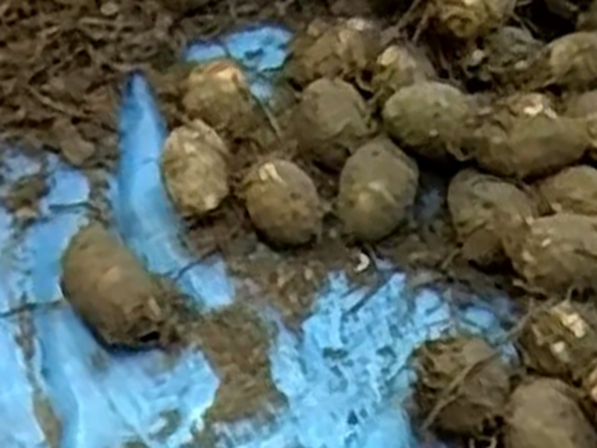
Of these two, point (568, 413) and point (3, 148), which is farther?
point (3, 148)

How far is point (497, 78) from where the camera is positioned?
577mm

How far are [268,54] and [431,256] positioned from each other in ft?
0.52

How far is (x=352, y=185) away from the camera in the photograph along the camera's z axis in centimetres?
55.7

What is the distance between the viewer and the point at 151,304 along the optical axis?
0.53 m

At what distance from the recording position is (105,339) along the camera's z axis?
0.53 metres

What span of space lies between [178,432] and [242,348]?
0.05 metres

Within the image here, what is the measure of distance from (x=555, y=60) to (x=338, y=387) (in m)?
0.20

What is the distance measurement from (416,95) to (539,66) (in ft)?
0.24

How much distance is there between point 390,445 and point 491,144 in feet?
0.49

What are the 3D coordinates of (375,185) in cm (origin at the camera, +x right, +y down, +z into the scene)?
(3.7, -1.9, 55.4)

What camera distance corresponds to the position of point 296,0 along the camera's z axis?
649 millimetres

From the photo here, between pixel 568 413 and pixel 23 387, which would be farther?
pixel 23 387

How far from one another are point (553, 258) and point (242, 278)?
151mm

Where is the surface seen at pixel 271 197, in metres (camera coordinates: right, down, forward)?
(-0.013, -0.013, 0.556)

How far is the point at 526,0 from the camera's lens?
60.7cm

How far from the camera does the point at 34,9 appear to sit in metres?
0.64

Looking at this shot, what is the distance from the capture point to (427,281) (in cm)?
56.0

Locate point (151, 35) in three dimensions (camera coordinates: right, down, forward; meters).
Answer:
(-0.080, -0.103, 0.642)

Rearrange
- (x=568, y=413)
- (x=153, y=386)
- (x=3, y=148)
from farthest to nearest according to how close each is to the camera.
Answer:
(x=3, y=148) → (x=153, y=386) → (x=568, y=413)

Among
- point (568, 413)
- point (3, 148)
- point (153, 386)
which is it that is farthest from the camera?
point (3, 148)

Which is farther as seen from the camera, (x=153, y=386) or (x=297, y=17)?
(x=297, y=17)

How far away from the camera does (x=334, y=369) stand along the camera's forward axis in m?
0.54
